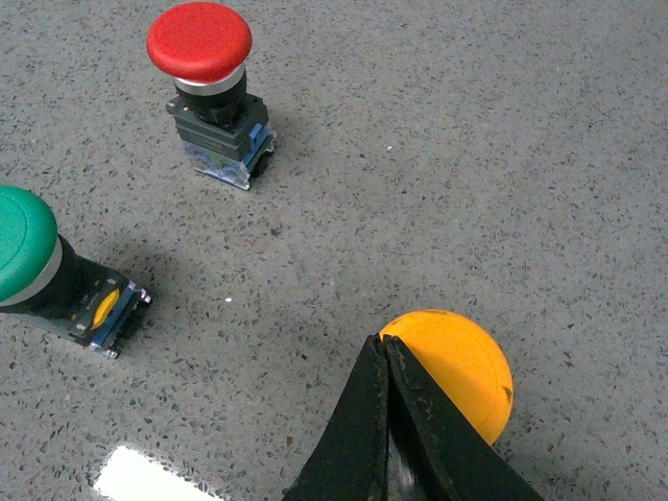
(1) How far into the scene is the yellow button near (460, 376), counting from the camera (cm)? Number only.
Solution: 10.5
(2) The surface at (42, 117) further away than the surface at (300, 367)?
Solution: yes
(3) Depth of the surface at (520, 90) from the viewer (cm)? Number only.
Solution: 26.2
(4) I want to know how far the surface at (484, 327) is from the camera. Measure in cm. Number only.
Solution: 19.5
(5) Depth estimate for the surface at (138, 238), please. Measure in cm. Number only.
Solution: 20.5
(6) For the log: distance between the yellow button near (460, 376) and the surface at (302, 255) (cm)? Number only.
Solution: 11.7
